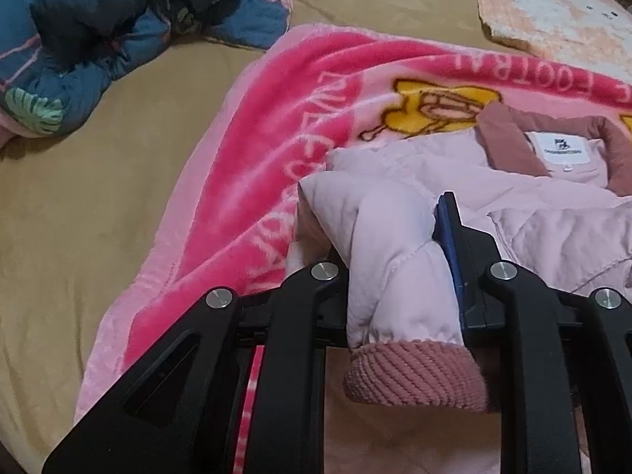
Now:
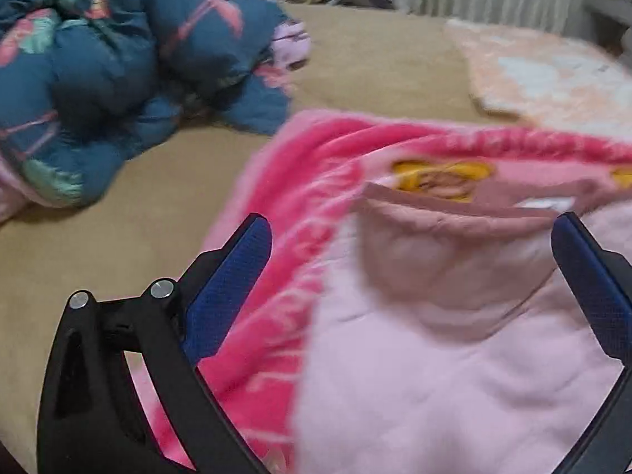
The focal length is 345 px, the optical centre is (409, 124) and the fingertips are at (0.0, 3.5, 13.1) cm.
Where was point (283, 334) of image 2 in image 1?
[266, 263]
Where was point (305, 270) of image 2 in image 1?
[294, 191]
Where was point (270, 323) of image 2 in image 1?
[254, 250]
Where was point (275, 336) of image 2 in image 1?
[258, 266]
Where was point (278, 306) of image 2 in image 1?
[263, 230]
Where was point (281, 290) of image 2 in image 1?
[267, 213]
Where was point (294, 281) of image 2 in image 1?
[281, 203]
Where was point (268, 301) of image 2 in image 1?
[252, 224]
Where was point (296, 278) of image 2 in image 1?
[283, 199]
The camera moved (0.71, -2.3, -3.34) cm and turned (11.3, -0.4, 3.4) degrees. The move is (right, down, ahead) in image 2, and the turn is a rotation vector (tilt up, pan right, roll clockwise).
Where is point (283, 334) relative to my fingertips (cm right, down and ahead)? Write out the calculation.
Same point in image 1: (266, 263)
Lens distortion: too large to triangulate
Depth by eye ≈ 26.5 cm
Right of the camera ≈ -11.9 cm
Down from the camera ≈ 19.8 cm
From the fingertips = (right, down, depth) - fingertips = (-11.9, 19.8, 26.5) - (0.0, 3.5, 13.1) = (-11.9, 16.3, 13.4) cm
Would closing now pinch that exact spot? no
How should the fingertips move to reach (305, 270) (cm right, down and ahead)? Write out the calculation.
Same point in image 1: (294, 191)
Lens distortion: too large to triangulate
Depth by eye ≈ 33.1 cm
Right of the camera ≈ -11.0 cm
Down from the camera ≈ 15.5 cm
From the fingertips = (right, down, depth) - fingertips = (-11.0, 15.5, 33.1) - (0.0, 3.5, 13.1) = (-11.0, 12.0, 20.0) cm
Would closing now pinch that exact spot? no
